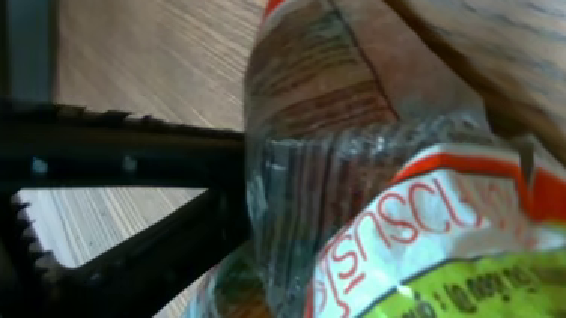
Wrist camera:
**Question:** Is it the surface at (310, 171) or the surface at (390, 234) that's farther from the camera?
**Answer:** The surface at (310, 171)

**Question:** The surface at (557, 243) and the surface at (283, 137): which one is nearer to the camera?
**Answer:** The surface at (557, 243)

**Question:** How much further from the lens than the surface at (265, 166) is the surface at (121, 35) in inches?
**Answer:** 6.0in

